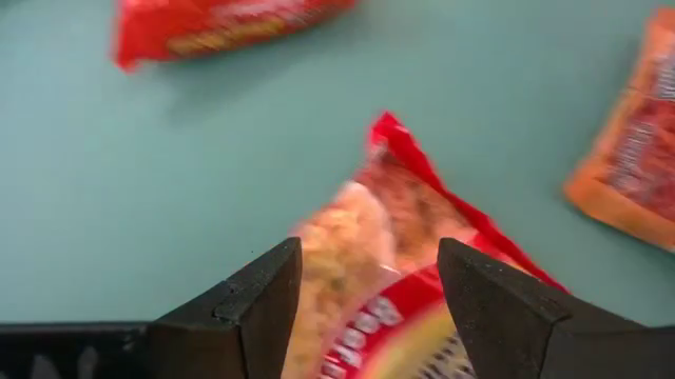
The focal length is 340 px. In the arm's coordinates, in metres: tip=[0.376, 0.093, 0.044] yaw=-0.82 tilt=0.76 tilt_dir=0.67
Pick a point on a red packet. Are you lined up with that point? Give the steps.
Red packet: at (396, 267)
Where the gripper would land if lowered straight down: (367, 259)
Gap right in the picture ≈ 0.010 m
Gap up in the picture ≈ -0.002 m
Picture right, in the arm's axes = (cos(yaw), sin(yaw)) = (cos(-0.82), sin(-0.82)) = (0.682, -0.731)
Picture up, in the arm's axes = (-sin(yaw), cos(yaw)) = (0.731, 0.682)
Move = gap right × picture right + gap up × picture up = 0.010 × (0.682, -0.731) + (-0.002) × (0.731, 0.682) = (0.005, -0.009) m
Goal = tip + move = (0.376, 0.093) + (0.005, -0.009) = (0.381, 0.084) m
Distance to move = √(0.005² + (-0.009)²) = 0.010 m
Lined up (within 0.02 m)? 0.010 < 0.02, so yes
